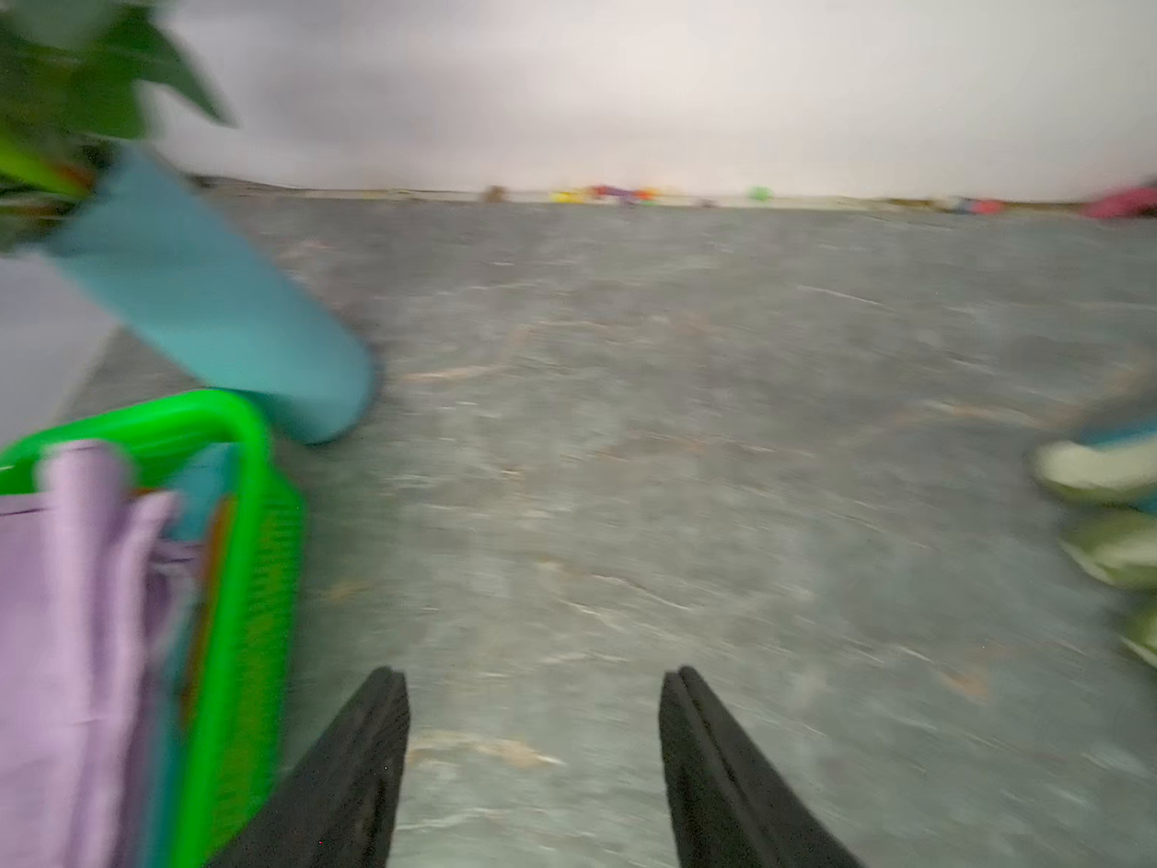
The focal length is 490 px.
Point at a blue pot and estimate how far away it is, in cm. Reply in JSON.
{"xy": [151, 251], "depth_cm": 26.1}
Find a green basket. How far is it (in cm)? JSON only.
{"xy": [160, 429], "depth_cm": 34.3}
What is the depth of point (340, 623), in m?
0.346
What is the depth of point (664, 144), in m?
0.401
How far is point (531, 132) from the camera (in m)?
0.426
